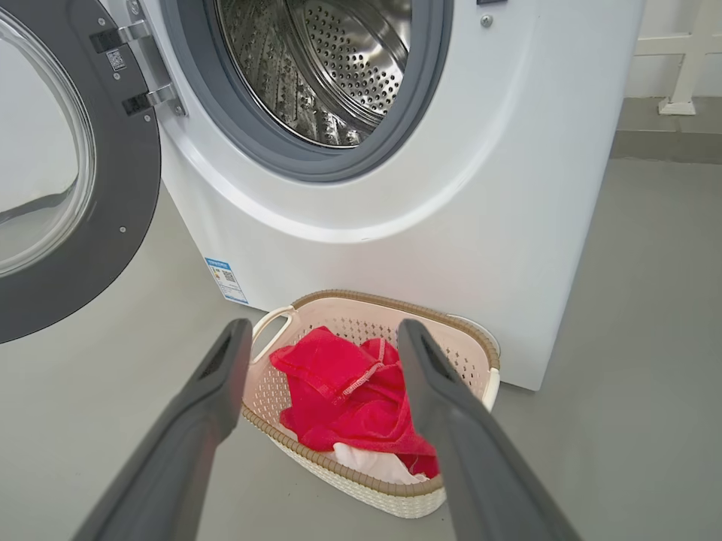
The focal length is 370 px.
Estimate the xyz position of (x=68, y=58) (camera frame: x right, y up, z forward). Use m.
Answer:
(-0.304, 0.224, 0.345)

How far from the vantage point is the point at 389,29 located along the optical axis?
1.991 ft

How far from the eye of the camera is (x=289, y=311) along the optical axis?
50.0cm

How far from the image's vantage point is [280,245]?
20.80 inches

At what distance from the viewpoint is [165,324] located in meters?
0.711

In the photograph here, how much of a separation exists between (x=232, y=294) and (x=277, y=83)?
1.260 feet

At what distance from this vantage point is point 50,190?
369 mm

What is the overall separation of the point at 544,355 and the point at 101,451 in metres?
0.622

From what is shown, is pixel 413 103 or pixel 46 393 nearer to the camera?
pixel 413 103

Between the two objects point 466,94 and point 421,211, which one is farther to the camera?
point 421,211

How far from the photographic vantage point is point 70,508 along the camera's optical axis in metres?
0.444

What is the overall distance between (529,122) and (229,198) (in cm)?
37.9

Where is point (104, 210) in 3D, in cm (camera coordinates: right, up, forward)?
(-31.1, 7.4, 41.3)

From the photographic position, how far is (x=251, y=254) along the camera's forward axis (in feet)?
1.896

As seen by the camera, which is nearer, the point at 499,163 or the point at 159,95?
the point at 499,163

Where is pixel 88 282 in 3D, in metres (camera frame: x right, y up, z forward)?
(-0.343, -0.016, 0.427)

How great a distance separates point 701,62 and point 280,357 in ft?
3.375

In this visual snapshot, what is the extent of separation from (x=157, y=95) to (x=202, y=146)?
8.4cm

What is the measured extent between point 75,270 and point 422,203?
0.413m

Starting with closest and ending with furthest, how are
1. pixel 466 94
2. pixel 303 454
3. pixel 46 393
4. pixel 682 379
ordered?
1. pixel 466 94
2. pixel 303 454
3. pixel 682 379
4. pixel 46 393

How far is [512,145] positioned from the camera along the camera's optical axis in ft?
1.019

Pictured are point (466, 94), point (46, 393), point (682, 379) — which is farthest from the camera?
point (46, 393)

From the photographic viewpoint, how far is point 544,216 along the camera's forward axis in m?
0.337
